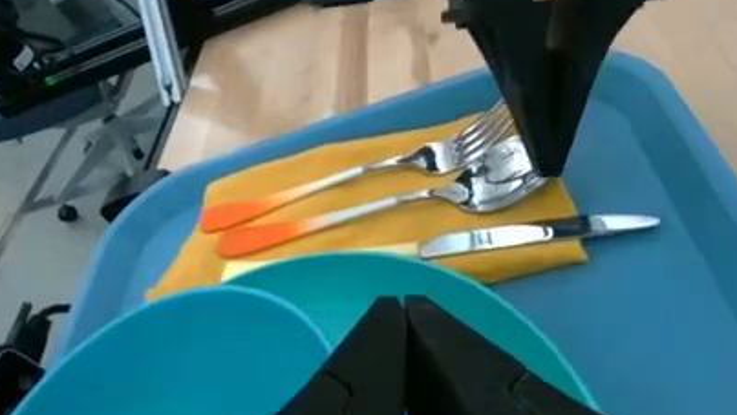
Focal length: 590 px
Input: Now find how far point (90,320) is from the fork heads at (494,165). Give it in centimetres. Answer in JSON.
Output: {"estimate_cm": 25.2}
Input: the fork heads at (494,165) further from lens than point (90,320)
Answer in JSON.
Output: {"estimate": false}
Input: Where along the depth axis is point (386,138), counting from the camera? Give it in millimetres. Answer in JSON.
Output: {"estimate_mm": 361}
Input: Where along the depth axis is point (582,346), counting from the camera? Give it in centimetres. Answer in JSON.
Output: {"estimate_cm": 24.4}
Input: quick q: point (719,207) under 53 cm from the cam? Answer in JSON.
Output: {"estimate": true}
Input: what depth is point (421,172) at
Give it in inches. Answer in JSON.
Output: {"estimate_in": 13.3}
